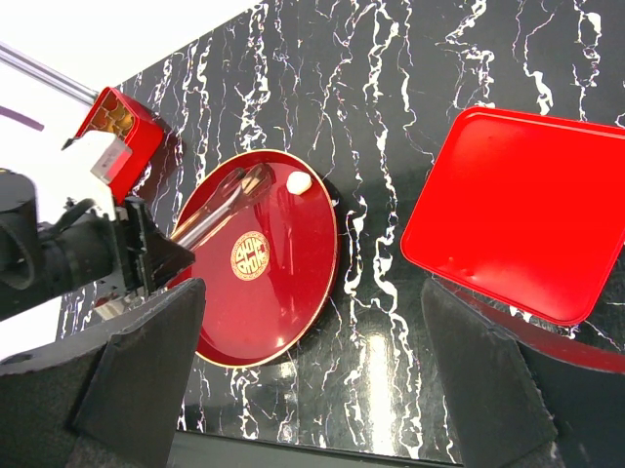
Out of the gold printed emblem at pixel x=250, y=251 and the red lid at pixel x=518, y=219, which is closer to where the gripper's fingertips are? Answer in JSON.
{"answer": "red lid"}
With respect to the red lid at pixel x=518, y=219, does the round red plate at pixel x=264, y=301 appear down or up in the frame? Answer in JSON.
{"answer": "down"}
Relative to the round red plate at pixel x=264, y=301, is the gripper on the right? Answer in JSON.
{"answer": true}
